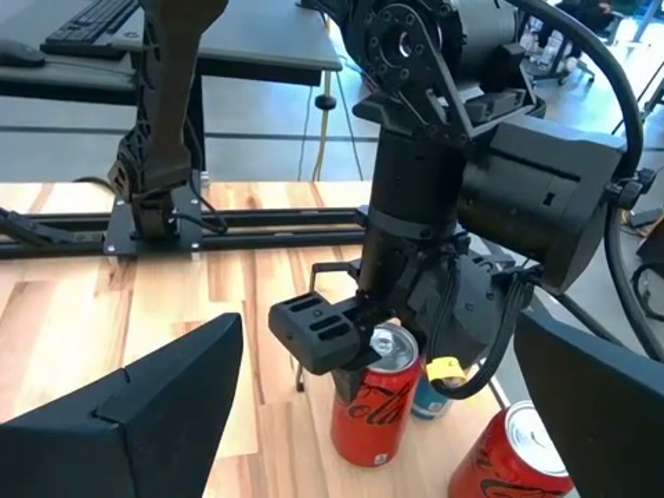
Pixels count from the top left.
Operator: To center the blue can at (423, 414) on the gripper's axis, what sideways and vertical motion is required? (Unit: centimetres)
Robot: right by 6.9 cm; down by 24.4 cm
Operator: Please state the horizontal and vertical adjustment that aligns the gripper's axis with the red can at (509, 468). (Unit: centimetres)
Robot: right by 10.2 cm; down by 18.5 cm
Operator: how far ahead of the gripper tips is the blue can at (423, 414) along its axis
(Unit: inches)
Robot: 10.0 in
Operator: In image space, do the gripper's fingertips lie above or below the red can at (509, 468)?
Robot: above
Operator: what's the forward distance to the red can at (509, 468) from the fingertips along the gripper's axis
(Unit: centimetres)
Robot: 13.2 cm
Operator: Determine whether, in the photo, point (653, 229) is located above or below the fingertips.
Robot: above
